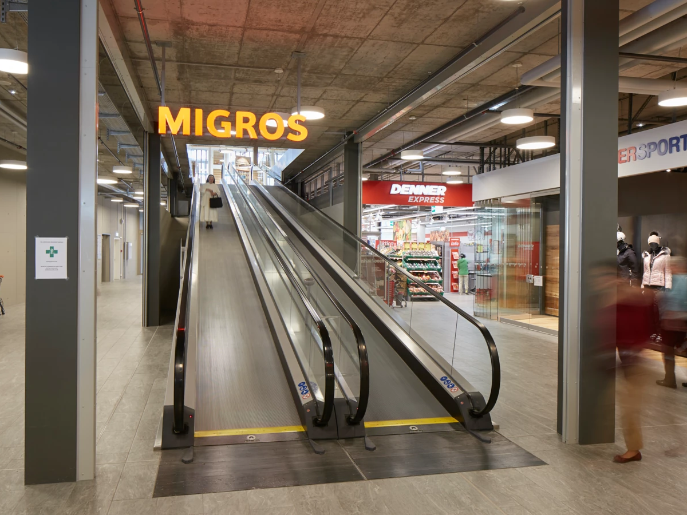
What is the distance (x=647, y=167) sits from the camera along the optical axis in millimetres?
8377

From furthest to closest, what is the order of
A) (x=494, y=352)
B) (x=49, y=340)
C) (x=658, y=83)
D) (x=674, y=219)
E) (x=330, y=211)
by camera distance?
(x=330, y=211) > (x=674, y=219) > (x=658, y=83) > (x=494, y=352) > (x=49, y=340)

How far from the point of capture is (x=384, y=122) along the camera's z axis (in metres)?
10.4

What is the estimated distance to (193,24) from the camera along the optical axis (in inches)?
252

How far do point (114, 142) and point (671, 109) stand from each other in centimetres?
1267

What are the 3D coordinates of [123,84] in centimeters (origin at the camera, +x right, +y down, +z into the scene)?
(-347, -272, 798)

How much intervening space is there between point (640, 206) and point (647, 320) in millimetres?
7896

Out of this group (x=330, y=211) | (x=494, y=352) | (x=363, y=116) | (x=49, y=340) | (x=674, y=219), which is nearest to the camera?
(x=49, y=340)

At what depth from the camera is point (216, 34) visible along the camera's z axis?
674cm

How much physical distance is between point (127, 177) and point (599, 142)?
17.5m

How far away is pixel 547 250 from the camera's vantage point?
12906 mm

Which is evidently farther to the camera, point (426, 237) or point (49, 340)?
point (426, 237)

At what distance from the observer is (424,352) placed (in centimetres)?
593

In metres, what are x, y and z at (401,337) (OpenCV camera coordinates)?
(0.72, 1.00, 6.36)

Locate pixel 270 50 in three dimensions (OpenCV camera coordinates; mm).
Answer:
(-1046, -2969, 7286)

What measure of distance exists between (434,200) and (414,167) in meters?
3.47

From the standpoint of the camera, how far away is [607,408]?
14.7 ft

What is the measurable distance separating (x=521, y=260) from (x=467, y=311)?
115 inches

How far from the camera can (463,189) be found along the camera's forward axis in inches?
623

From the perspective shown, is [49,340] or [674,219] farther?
[674,219]

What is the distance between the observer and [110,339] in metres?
9.12

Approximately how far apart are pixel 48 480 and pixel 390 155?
13021mm

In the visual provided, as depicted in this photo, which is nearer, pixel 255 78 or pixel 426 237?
pixel 255 78
